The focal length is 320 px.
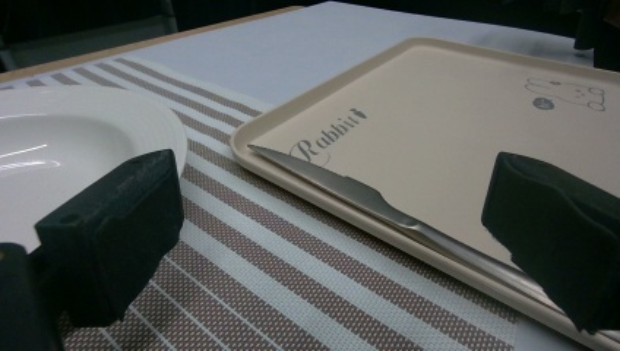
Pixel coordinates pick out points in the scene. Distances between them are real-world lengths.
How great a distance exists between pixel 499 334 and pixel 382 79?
0.919 ft

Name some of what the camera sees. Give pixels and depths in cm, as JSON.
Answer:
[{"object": "striped placemat", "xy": [293, 291], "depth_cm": 14.9}, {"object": "knife", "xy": [351, 193], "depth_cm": 19.9}, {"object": "smooth matt plastic tray", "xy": [468, 138], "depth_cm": 26.2}]

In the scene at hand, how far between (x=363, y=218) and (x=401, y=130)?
12.1cm

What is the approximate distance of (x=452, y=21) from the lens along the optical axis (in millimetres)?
633

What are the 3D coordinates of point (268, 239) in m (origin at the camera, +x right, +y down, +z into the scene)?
(-0.023, 0.035, 0.174)

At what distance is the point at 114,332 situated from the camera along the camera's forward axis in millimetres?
131

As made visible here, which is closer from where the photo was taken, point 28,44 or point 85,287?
point 85,287

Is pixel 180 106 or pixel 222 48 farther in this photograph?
pixel 222 48

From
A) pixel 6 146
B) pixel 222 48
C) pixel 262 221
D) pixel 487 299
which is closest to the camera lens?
pixel 487 299

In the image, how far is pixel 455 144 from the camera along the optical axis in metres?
0.25

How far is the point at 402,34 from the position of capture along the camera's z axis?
53.2cm

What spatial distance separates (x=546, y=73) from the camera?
1.288ft

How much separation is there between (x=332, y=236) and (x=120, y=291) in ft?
0.41

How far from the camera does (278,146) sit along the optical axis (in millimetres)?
239

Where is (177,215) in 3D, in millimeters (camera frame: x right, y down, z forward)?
(-35, 11, 83)

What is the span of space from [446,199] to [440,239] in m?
0.04

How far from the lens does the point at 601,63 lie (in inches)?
15.66

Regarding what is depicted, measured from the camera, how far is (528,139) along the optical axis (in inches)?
10.44
